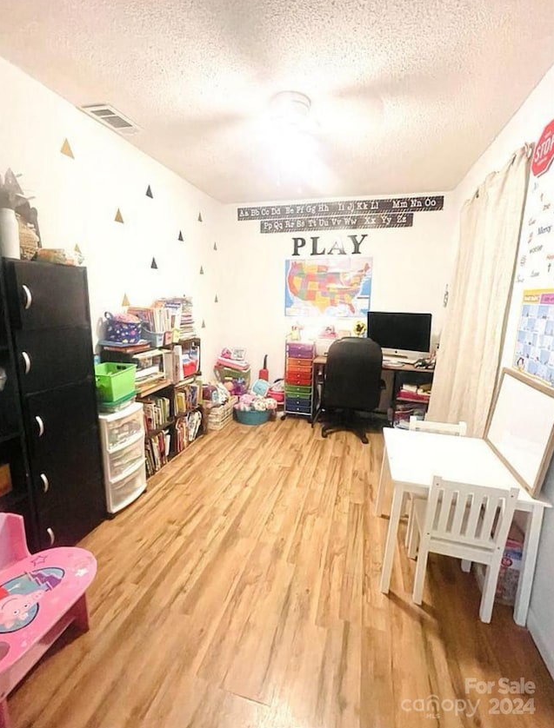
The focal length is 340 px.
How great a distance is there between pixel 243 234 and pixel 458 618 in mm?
3888

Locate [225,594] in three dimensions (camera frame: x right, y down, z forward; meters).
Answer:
(-0.24, 1.08, 1.59)

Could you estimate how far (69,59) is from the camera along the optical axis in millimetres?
1605

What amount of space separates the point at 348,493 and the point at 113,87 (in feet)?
9.39

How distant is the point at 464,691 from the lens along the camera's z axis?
121 cm

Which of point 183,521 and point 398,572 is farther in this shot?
point 183,521

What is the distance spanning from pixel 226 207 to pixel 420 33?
294 cm

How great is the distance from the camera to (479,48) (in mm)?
1480

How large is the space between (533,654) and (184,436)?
2.59 meters

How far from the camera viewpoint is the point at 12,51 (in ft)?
5.14

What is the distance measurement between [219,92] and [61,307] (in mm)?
1415

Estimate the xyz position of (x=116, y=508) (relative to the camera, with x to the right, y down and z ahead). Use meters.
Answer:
(-1.01, 0.91, 2.14)

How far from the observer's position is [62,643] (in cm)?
134

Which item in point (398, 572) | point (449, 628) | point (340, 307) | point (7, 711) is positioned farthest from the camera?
point (340, 307)

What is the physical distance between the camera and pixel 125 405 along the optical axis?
221cm

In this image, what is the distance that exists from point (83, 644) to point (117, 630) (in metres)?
0.13

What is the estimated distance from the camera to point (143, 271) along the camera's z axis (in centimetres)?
276

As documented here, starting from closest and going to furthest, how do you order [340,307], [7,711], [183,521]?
1. [7,711]
2. [183,521]
3. [340,307]

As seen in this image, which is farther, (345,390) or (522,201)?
(345,390)

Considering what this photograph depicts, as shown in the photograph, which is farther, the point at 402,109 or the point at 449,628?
the point at 402,109

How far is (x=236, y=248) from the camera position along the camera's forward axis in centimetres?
410

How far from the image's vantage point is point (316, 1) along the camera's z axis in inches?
49.7

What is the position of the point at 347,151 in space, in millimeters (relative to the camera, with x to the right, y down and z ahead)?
(530, -1600, 2546)
